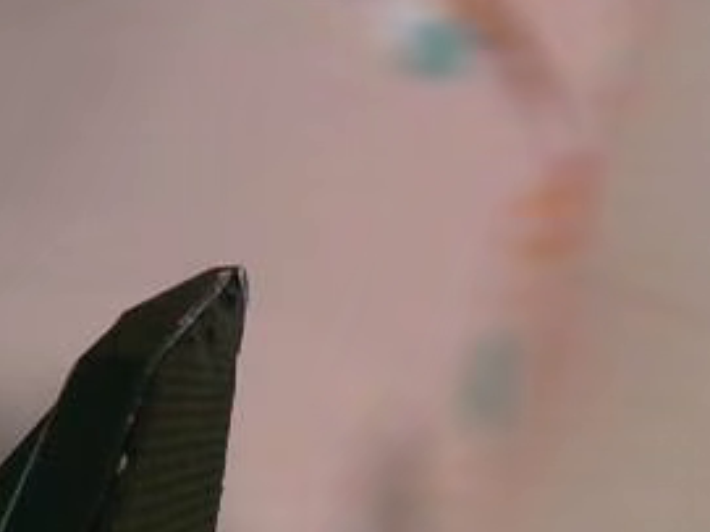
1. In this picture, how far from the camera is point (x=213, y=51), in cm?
37.1
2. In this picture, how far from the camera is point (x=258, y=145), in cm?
35.0
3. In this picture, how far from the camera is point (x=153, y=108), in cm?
35.7
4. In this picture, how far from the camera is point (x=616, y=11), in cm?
44.8
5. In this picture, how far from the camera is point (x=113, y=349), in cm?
9.4
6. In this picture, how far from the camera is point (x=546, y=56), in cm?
40.4
